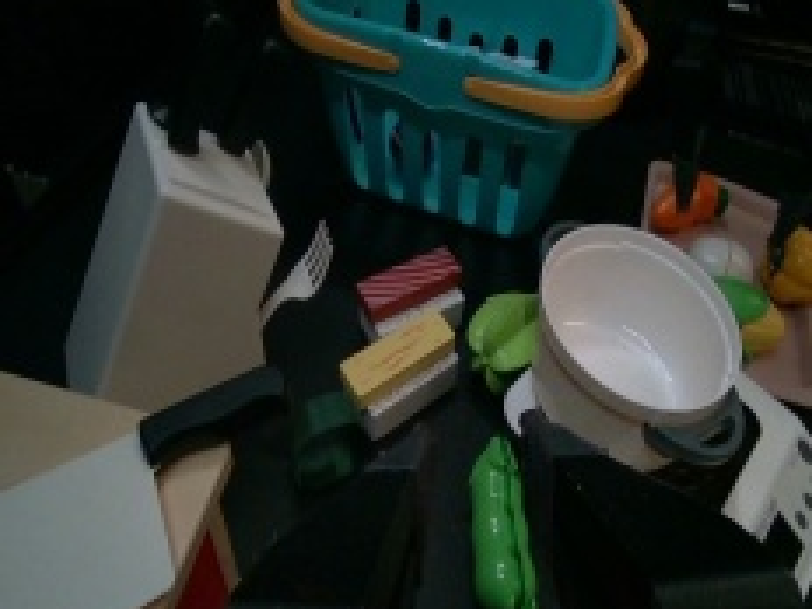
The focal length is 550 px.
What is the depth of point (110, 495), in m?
0.18
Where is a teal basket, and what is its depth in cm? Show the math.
Location: (463, 78)
Edges: (282, 19), (591, 122)
Span in the image = sqrt((591 - 282)^2 + (122 - 19)^2) = 326 px
Physical span: about 22.4 cm
Depth = focal length * physical span / span in the image = 550 * 22.4 / 326 = 37.8 cm
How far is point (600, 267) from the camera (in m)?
0.35
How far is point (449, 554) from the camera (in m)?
0.32
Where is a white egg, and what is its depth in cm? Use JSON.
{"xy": [715, 257], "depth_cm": 45.6}
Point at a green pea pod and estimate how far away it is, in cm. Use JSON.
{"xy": [505, 579], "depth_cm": 27.8}
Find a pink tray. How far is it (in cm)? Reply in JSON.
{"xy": [796, 369], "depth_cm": 44.0}
